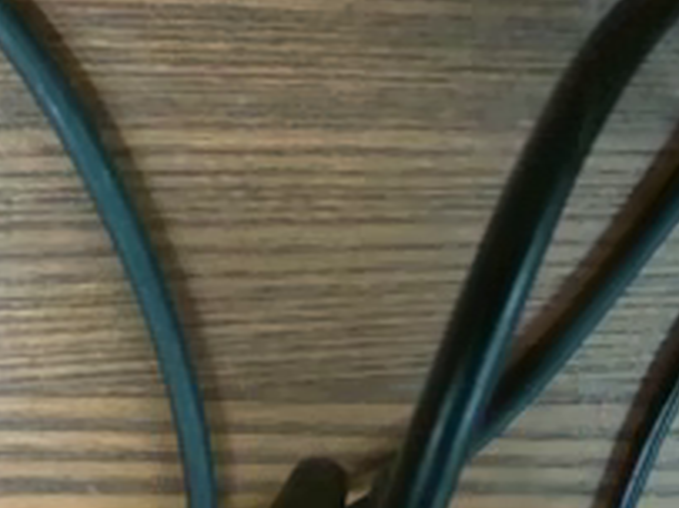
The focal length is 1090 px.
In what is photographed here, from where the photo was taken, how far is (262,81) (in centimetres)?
12.3

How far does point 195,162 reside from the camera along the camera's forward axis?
0.127m

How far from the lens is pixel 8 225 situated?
12.6 cm

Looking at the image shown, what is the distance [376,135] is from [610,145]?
0.101 feet

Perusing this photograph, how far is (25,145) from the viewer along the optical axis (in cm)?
12.2

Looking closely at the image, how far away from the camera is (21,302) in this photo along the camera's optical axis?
0.131 metres

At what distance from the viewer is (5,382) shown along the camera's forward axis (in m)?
0.136

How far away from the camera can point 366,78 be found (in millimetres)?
126

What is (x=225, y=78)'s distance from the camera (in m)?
0.123

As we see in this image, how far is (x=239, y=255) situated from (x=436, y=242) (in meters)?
0.025

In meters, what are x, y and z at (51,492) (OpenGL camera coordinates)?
(-0.037, -0.031, -0.146)

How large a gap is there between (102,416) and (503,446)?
2.20 inches

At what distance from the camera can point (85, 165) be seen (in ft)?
0.402

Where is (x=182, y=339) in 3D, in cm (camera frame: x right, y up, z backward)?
(-1.9, -1.0, -13.7)

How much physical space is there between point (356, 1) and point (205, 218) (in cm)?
3.2

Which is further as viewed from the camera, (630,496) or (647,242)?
(630,496)

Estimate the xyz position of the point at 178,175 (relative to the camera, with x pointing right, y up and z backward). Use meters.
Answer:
(-0.019, 0.009, -0.127)

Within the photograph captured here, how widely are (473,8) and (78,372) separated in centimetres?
6.6
